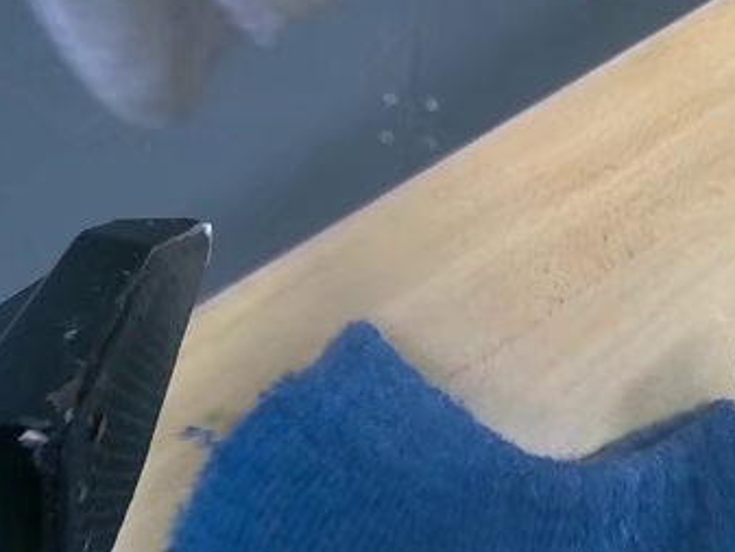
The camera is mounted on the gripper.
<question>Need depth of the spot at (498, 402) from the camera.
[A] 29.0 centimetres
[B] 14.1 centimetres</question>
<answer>[B] 14.1 centimetres</answer>
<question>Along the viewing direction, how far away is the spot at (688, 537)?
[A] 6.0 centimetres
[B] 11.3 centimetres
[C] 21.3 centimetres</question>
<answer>[B] 11.3 centimetres</answer>
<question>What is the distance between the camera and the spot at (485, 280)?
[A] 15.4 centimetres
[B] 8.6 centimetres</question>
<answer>[A] 15.4 centimetres</answer>
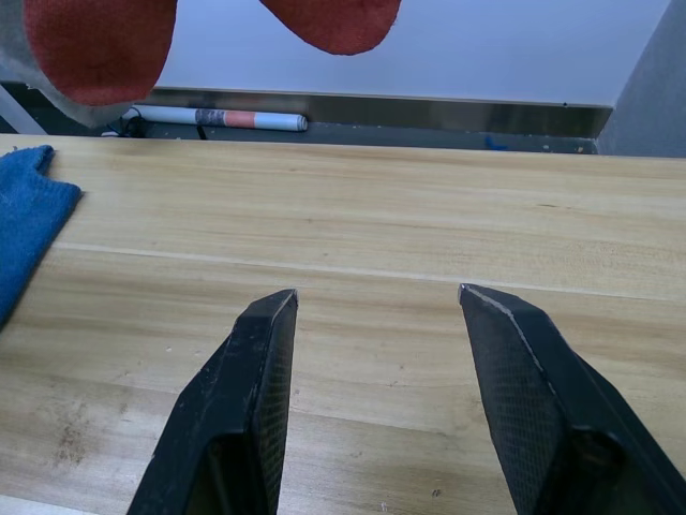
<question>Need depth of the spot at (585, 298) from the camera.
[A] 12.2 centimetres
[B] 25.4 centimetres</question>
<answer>[B] 25.4 centimetres</answer>
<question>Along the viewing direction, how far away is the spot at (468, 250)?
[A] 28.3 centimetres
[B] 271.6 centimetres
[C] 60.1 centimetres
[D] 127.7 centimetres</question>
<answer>[A] 28.3 centimetres</answer>
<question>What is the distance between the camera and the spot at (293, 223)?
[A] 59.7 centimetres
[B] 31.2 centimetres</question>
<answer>[B] 31.2 centimetres</answer>
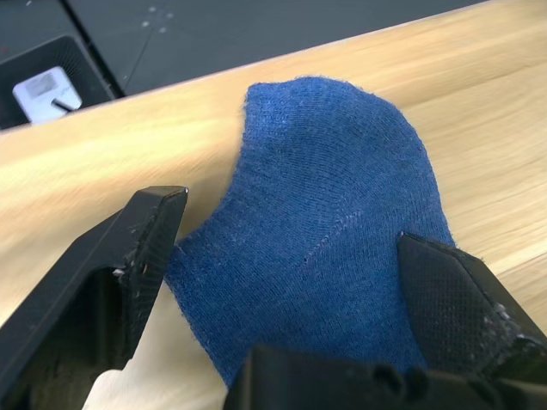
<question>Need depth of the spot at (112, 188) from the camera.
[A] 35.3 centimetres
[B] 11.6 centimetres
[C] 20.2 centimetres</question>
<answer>[B] 11.6 centimetres</answer>
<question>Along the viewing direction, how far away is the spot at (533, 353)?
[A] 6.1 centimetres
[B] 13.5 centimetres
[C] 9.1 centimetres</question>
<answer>[A] 6.1 centimetres</answer>
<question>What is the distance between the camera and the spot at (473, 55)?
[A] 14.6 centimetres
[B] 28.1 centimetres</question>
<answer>[A] 14.6 centimetres</answer>
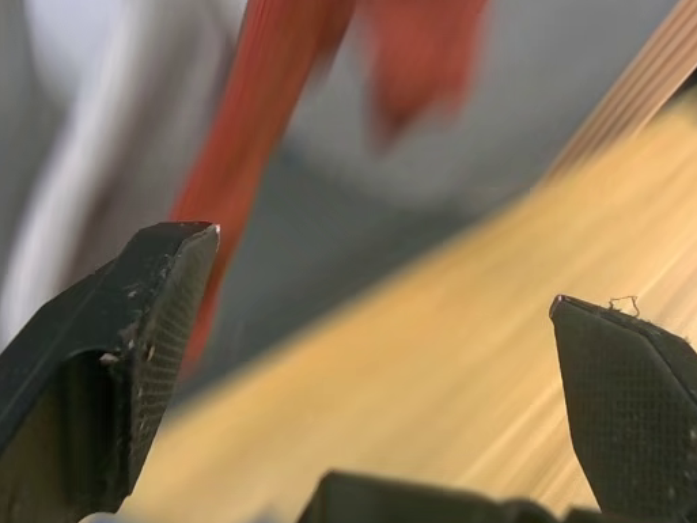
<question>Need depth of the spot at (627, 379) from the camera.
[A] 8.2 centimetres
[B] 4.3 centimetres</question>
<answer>[A] 8.2 centimetres</answer>
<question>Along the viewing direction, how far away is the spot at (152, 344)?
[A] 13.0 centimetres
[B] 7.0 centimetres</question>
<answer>[B] 7.0 centimetres</answer>
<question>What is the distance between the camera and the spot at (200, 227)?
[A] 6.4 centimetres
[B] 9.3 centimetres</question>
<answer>[B] 9.3 centimetres</answer>
